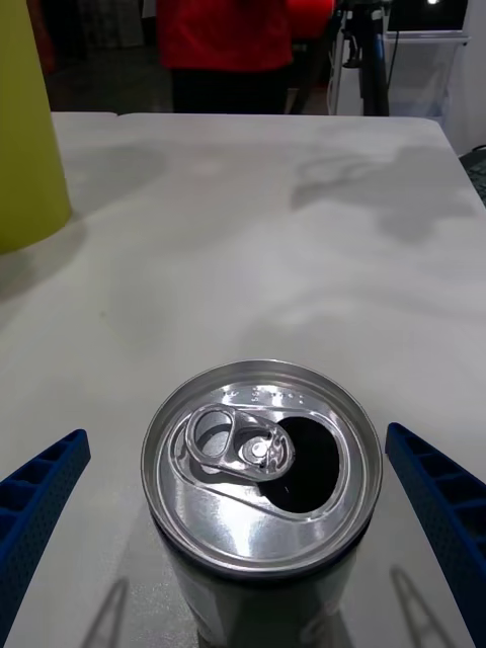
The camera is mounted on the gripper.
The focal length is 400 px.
**What's the depth to pixel (429, 361), in centimetres?**
24.8

**Can you tell how far pixel (302, 534) is from the camera, in centimetres?**
7.5

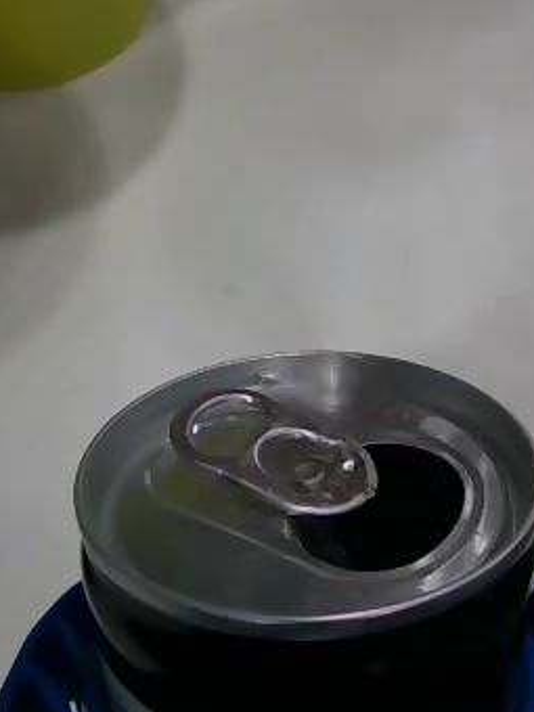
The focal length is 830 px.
**What's the depth to pixel (336, 302), in centimetres?**
39.6

**Can you tell how far pixel (315, 47) is from the camera, in centimetres?**
46.6

